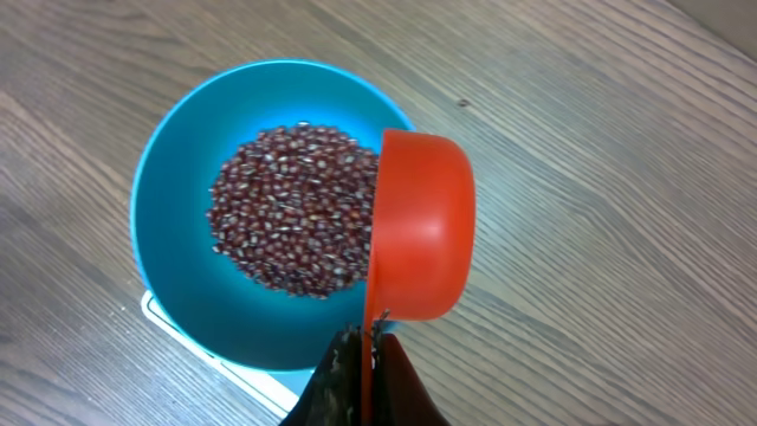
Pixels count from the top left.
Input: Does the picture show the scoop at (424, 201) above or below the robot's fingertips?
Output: Above.
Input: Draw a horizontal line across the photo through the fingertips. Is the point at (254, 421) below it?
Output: Yes.
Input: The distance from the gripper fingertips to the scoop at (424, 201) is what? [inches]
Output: 1.6 in.
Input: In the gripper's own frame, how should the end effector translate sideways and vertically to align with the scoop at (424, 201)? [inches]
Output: Right by 0.5 in, up by 1.2 in.
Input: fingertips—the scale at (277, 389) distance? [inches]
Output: 9.0 in.
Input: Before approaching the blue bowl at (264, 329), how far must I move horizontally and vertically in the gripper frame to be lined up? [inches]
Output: Left by 2.7 in, down by 3.6 in.
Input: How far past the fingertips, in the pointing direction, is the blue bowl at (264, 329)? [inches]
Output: 4.4 in.
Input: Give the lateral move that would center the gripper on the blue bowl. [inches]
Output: Left by 2.7 in.
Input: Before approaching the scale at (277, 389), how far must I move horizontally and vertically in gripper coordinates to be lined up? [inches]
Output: Left by 2.9 in, down by 6.7 in.
